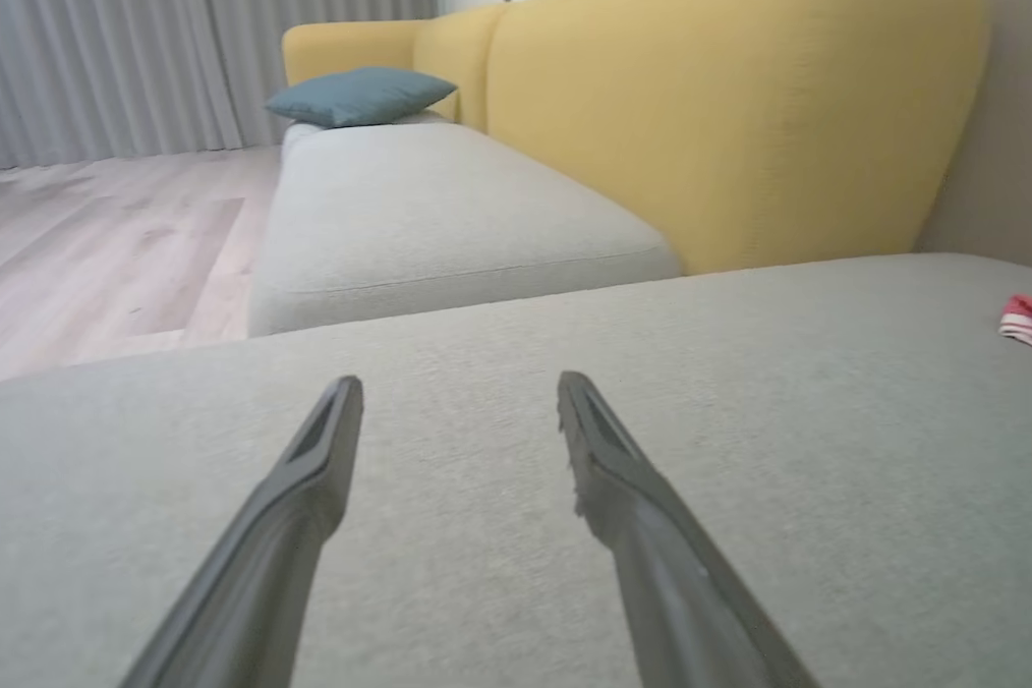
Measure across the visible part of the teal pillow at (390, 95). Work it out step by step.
Actual size: about 64.0 cm
Opposite edges: (269, 110), (457, 88)
Size in pixels = sqrt((457 - 269)^2 + (110 - 88)^2) = 189 px
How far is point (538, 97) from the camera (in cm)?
110.7
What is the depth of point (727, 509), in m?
0.222
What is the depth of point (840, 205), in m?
0.583
